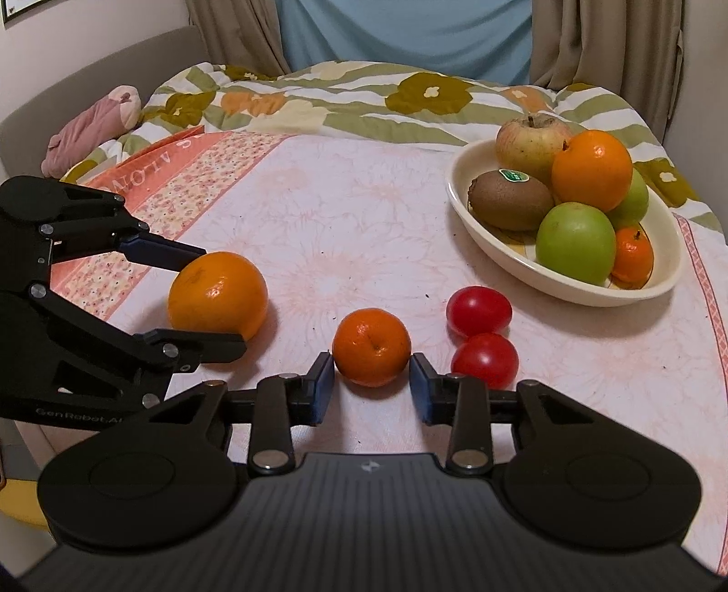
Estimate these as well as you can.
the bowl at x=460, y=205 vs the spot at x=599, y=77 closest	the bowl at x=460, y=205
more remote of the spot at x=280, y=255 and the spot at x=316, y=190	the spot at x=316, y=190
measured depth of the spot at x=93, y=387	0.084 metres
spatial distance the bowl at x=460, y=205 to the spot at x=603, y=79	1.191 metres
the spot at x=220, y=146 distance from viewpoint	0.385 metres
